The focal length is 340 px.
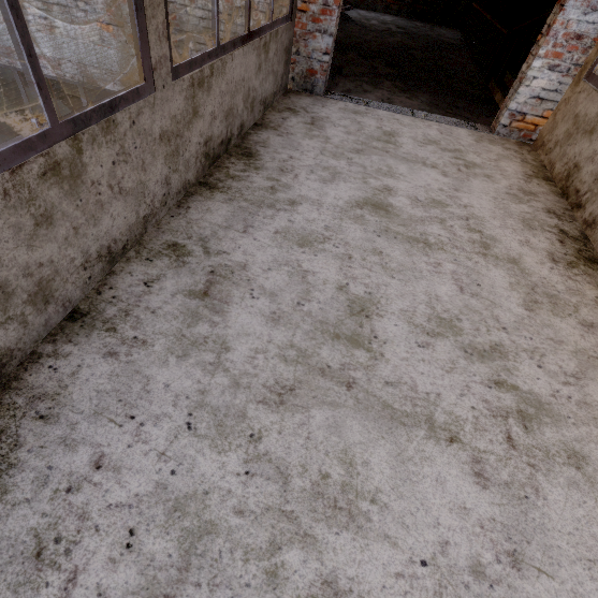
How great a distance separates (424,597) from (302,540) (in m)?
0.46

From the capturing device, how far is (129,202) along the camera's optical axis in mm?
2049

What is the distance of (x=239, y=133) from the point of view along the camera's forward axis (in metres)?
3.55

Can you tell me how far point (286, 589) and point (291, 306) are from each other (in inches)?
51.3

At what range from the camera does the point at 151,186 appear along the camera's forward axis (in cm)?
224

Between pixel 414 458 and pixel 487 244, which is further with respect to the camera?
pixel 487 244

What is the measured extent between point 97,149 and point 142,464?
4.93ft

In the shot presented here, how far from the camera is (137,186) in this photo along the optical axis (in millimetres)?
2085

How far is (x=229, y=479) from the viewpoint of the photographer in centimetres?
140

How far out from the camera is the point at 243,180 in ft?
9.84

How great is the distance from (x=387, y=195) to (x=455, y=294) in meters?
1.24

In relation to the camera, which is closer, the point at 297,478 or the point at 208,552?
the point at 208,552

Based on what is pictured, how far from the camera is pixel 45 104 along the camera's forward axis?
133 cm

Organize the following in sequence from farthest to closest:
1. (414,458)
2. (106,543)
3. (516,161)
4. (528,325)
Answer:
(516,161) > (528,325) > (414,458) > (106,543)

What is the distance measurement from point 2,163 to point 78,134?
15.8 inches

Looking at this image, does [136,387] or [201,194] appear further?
[201,194]

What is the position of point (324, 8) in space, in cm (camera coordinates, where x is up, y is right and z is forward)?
(360, 31, 418)

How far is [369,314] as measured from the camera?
2149 mm

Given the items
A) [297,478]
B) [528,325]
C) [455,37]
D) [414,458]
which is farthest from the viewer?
[455,37]

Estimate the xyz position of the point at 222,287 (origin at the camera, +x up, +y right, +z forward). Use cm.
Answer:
(8, -48, 211)

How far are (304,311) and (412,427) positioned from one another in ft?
2.76

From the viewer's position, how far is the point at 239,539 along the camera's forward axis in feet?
4.19

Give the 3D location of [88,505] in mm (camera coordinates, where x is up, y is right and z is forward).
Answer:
(-768, -790, 1265)
